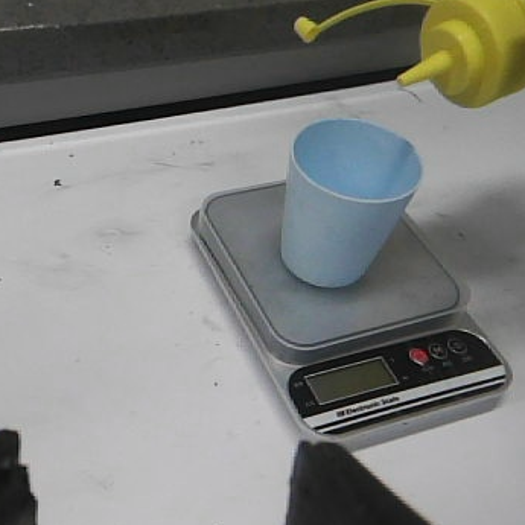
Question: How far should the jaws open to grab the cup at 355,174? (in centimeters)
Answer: 6.8 cm

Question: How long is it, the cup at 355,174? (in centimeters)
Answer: 10.1 cm

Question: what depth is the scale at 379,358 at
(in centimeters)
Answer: 45.7 cm

